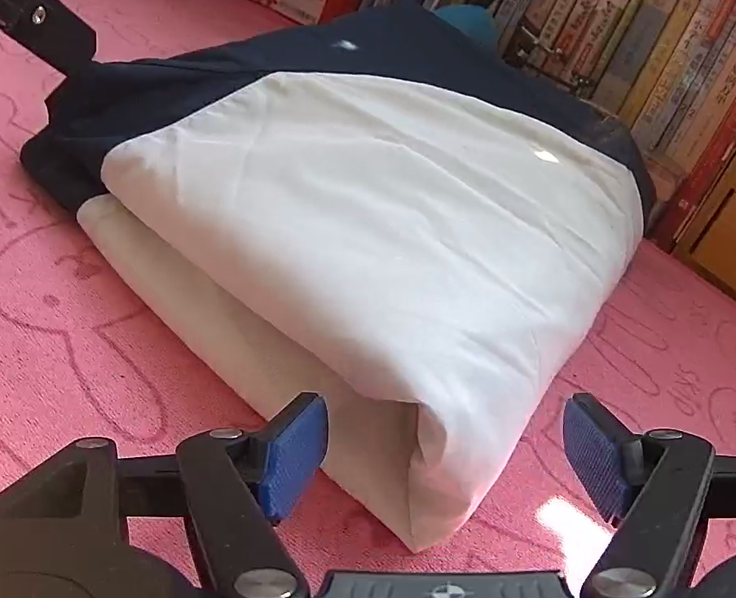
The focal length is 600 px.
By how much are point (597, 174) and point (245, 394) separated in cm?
22.1

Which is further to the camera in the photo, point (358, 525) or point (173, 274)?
point (173, 274)

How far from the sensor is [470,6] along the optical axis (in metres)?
0.469

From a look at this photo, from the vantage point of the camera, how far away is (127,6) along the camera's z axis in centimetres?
44.5

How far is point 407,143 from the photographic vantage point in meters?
0.242

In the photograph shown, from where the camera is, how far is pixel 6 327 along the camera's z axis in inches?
6.74

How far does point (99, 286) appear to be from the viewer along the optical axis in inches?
8.01

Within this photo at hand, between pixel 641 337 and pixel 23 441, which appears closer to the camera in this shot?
pixel 23 441

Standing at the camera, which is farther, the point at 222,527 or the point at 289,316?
the point at 289,316

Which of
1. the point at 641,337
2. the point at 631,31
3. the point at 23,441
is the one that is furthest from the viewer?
the point at 631,31

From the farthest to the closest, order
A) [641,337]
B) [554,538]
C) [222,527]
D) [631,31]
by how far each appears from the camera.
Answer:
[631,31] > [641,337] > [554,538] > [222,527]

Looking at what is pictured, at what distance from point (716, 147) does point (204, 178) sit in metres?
0.409

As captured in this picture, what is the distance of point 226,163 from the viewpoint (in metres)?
0.199

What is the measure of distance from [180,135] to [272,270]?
0.268 ft

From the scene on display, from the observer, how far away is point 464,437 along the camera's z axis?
146 mm

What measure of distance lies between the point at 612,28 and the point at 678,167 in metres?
0.135

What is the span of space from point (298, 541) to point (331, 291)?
0.070m

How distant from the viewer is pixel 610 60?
1.577 feet

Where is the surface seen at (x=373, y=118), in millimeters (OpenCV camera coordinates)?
(1, -74, 246)

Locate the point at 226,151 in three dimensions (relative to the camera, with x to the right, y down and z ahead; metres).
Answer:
(-0.049, -0.050, 0.203)

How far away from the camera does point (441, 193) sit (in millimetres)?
226

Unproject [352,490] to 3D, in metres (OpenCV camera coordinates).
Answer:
(-0.006, 0.057, 0.176)

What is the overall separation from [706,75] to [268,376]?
17.77 inches
